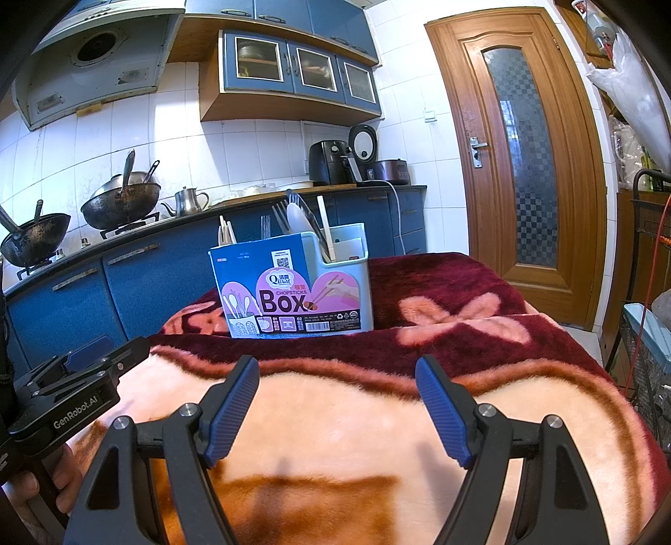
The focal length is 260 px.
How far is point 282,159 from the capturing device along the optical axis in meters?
1.336

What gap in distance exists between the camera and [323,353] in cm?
24.6

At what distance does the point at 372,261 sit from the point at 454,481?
1.652 feet

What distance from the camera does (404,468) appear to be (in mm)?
115

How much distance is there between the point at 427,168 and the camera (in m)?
1.395

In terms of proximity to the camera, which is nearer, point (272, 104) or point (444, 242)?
point (272, 104)

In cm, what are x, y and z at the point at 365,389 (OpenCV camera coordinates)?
(2.3, 7.7, 18.9)

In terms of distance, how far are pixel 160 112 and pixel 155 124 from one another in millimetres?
76

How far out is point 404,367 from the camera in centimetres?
20.6

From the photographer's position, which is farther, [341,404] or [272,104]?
[272,104]

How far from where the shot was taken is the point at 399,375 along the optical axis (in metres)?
0.198

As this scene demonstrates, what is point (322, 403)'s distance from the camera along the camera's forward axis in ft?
0.597

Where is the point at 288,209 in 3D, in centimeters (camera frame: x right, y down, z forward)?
(-5.3, -9.0, 27.4)

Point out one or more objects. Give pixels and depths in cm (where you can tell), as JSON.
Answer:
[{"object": "wire rack", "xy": [651, 400]}, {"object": "spoon", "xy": [299, 220], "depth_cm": 26.8}]

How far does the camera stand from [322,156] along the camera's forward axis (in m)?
1.197

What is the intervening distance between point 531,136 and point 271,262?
146.6cm

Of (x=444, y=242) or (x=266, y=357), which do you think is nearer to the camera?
(x=266, y=357)

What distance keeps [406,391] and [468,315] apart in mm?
172
